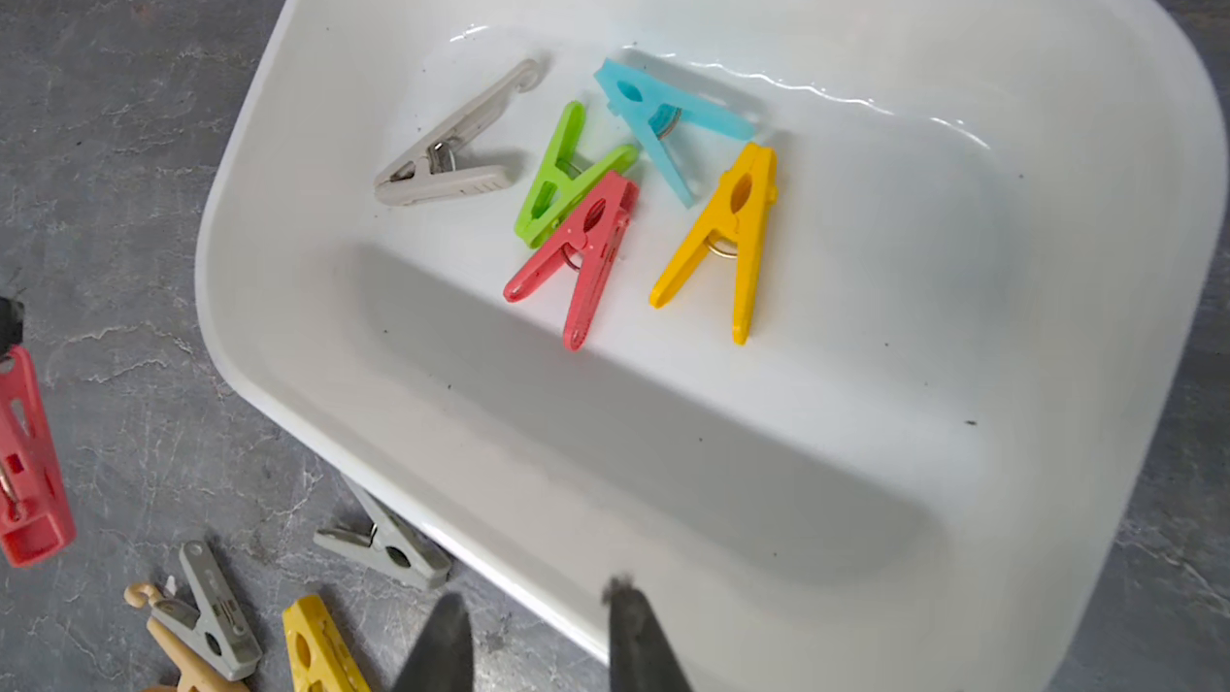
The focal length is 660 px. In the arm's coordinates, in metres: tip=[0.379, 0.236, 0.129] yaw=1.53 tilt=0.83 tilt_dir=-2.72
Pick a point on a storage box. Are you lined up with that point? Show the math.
Storage box: pixel (689, 506)
Going straight down, the gripper lands at: (694, 547)
Offset right in the image ≈ -0.002 m
Offset up in the image ≈ 0.011 m
Image right, in the arm's axes = (cos(yaw), sin(yaw)) = (cos(1.53), sin(1.53)) = (0.041, 0.999)
Image up, in the arm's axes = (-sin(yaw), cos(yaw)) = (-0.999, 0.041)
Move = offset right * image right + offset up * image up = -0.002 * (0.041, 0.999) + 0.011 * (-0.999, 0.041) = (-0.011, -0.002) m
Goal = tip + move = (0.379, 0.236) + (-0.011, -0.002) = (0.368, 0.234) m
Length of the move = sqrt((-0.011)^2 + (-0.002)^2) = 0.011 m
Lined up (within 0.02 m)? 0.011 < 0.02, so yes
